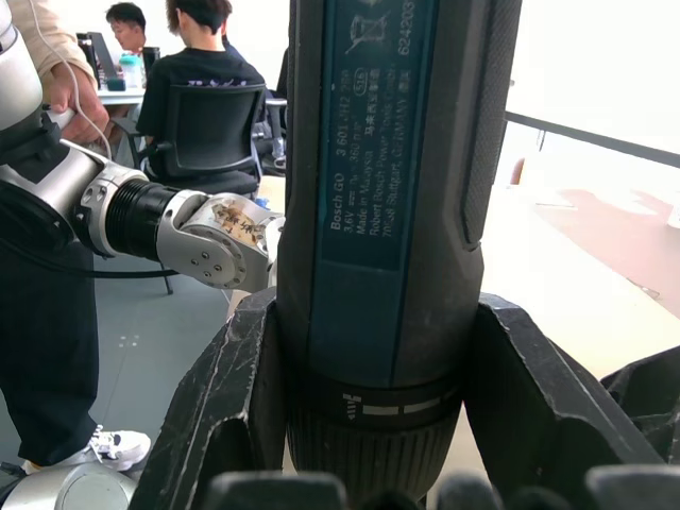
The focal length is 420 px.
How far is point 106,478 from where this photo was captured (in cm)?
30.7

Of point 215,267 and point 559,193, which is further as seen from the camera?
point 559,193

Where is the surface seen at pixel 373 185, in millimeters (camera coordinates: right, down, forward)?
(5, -10, 61)

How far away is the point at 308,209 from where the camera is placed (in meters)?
0.065

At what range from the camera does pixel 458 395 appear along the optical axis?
80 mm

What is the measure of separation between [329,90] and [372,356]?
4.2 centimetres

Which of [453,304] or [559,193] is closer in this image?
[453,304]

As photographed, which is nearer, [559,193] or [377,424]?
[377,424]

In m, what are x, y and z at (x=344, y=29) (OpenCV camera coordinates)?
(0.000, -0.032, 0.058)

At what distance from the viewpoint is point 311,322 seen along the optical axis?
0.231ft

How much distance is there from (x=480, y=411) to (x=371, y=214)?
4.3 centimetres

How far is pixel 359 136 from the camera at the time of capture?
0.060 metres

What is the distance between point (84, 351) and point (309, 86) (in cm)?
89.0

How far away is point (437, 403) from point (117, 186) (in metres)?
0.276

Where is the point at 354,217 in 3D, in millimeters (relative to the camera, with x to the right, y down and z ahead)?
(2, -6, 63)

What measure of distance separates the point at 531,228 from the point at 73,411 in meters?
0.904

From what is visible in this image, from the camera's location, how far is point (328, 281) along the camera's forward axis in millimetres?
67

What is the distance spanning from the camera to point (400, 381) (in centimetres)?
7.0

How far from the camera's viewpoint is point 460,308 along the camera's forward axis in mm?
69

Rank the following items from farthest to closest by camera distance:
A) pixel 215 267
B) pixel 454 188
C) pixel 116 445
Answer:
pixel 116 445 > pixel 215 267 > pixel 454 188

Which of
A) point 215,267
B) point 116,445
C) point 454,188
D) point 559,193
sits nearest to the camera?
point 454,188

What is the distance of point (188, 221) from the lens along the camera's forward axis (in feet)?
0.889

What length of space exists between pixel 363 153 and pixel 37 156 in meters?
0.289
